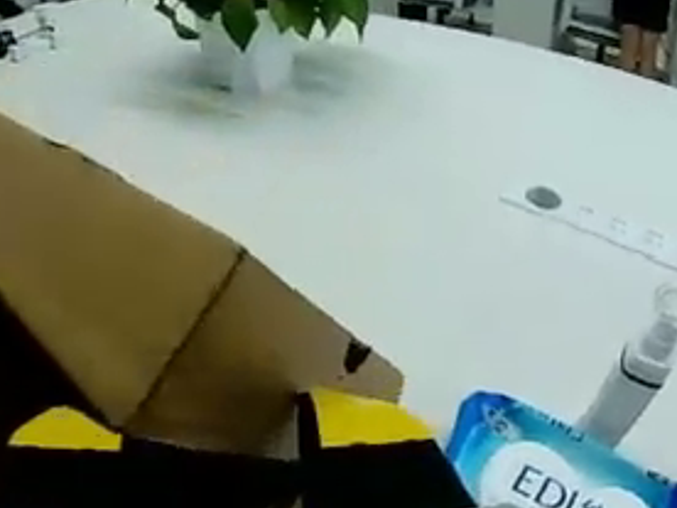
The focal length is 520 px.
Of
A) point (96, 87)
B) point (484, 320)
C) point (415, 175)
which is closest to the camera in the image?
point (484, 320)

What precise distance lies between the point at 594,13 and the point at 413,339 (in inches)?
118.07

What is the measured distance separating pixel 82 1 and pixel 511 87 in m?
1.459

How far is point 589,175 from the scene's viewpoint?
0.556 metres

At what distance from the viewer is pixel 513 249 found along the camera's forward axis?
17.72 inches

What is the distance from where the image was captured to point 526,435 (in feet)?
0.859

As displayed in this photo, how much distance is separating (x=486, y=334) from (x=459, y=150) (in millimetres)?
286

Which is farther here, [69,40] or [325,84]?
[69,40]

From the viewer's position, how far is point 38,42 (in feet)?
3.241

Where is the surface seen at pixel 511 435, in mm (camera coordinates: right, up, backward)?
(98, -101, -262)

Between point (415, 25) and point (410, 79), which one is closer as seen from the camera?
point (410, 79)

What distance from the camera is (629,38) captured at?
224.9cm

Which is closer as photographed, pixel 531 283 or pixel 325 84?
pixel 531 283

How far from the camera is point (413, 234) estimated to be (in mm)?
464

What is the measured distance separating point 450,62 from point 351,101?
0.264 meters

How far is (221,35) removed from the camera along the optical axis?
65.8 cm

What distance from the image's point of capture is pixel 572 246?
17.77 inches

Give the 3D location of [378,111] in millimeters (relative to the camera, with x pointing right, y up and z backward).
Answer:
(58, 187, -673)

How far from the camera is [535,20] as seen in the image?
270.7cm

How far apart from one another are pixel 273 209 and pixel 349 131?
0.629ft

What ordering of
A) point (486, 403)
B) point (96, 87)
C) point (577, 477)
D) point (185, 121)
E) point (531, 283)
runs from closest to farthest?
point (577, 477) < point (486, 403) < point (531, 283) < point (185, 121) < point (96, 87)

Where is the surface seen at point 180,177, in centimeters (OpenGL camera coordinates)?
(-16.8, 8.0, -52.6)

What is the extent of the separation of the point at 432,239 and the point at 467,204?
0.230 ft
